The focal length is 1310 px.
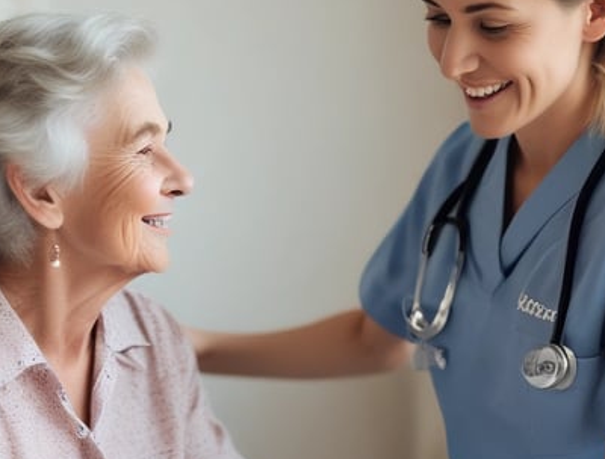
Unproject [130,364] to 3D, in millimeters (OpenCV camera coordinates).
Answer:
(-247, 194, 1879)

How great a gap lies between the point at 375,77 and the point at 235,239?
42 cm

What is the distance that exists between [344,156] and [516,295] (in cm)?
79

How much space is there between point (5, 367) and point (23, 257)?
0.54ft

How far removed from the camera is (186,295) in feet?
8.09

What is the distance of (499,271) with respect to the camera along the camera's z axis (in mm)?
1865

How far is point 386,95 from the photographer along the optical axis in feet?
8.39

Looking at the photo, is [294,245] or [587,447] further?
[294,245]

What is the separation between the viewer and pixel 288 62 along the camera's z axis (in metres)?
2.49

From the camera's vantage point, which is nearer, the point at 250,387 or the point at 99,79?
the point at 99,79

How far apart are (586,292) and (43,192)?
72 cm

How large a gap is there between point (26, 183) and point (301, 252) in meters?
0.90

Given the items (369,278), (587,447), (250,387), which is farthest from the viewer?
(250,387)

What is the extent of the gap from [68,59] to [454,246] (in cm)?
65

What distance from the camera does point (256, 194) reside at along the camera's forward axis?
2.49 meters

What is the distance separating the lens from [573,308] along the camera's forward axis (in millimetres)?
1713

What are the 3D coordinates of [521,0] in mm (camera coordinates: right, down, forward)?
(276, -289, 1676)

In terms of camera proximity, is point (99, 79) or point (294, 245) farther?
point (294, 245)

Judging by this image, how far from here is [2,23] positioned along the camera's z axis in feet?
5.65

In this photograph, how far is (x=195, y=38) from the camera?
7.93ft

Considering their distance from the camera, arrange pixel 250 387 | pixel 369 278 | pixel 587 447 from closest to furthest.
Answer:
pixel 587 447
pixel 369 278
pixel 250 387

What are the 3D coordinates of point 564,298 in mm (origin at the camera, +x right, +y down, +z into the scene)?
(342, 90, 1719)

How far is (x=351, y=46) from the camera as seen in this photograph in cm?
252
